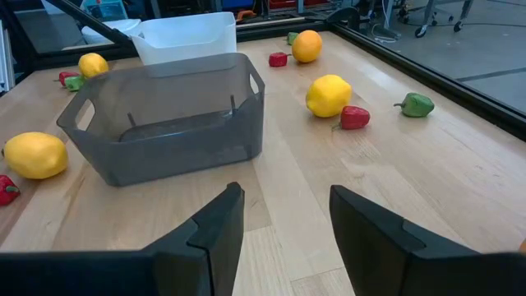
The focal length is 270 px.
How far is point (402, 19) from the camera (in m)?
3.601
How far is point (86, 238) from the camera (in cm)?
23.0
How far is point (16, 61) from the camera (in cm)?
59.4
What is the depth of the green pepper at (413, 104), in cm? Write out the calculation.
Physical span ≈ 3.5 cm
Edge pixels: (406, 95), (423, 116)
Apparent span = √((423 − 406)² + (116 − 95)²) = 27 px
Distance = focal length × physical span ÷ apparent span = 270 × 3.5 ÷ 27 = 35.0 cm
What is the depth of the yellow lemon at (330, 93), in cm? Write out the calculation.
Physical span ≈ 5.7 cm
Edge pixels: (312, 113), (342, 80)
Apparent span = √((342 − 312)² + (113 − 80)²) = 45 px
Distance = focal length × physical span ÷ apparent span = 270 × 5.7 ÷ 45 = 34.2 cm
